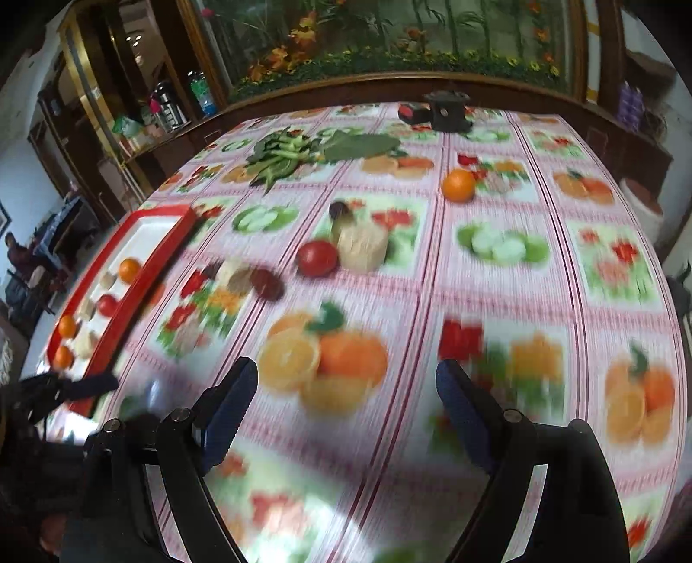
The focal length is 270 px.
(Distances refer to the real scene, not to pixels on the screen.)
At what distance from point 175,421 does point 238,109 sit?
152.2 cm

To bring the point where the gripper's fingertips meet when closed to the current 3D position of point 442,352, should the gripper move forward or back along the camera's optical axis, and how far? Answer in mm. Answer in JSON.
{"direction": "forward", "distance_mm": 24}

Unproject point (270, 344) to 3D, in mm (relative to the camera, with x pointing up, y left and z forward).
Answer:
(-39, 52, 181)

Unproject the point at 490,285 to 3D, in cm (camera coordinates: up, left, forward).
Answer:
(0.3, -10.6, 17.2)

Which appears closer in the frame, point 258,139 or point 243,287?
point 243,287

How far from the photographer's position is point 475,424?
7.1cm

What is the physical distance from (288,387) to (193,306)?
12.8cm

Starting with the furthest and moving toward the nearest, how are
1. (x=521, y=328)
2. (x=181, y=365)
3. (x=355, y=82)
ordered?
(x=355, y=82)
(x=181, y=365)
(x=521, y=328)

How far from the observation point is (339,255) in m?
0.20

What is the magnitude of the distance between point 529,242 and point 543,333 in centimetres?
8.7

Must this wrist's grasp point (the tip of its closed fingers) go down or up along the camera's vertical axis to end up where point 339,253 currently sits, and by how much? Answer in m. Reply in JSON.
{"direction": "up", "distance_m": 0.063}

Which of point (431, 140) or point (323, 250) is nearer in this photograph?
point (323, 250)

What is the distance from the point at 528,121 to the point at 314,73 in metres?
1.04

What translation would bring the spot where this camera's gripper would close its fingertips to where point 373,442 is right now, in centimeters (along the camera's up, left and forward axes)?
(-4.9, -1.6, 0.1)

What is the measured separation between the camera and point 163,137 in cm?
122.5

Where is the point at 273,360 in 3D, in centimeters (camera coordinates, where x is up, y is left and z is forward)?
(-4.9, 4.8, 17.4)

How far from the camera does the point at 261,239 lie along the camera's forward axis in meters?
0.25

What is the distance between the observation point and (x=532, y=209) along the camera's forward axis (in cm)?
20.6

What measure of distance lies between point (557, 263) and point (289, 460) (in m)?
0.24

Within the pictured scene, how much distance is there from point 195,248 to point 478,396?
30.8cm

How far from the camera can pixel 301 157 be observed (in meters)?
0.33

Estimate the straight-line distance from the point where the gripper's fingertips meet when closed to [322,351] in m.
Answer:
0.04

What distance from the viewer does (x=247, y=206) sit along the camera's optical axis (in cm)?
30.1

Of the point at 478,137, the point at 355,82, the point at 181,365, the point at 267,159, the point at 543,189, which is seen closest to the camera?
the point at 181,365

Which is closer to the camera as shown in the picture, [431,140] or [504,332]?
[504,332]

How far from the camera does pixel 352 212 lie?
0.25 meters

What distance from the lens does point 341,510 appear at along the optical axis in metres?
0.11
